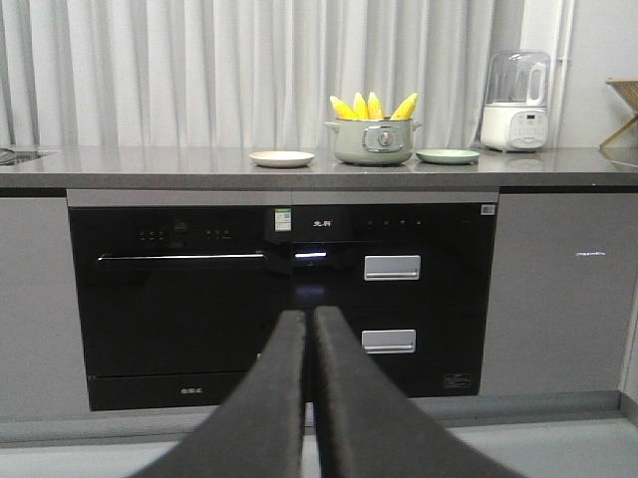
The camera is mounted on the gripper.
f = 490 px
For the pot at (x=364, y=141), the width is 0.13 meters.
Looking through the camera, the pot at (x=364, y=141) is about 1.41 meters away.
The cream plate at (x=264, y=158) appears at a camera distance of 1.40 meters.
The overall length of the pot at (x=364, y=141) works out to 0.23 meters.
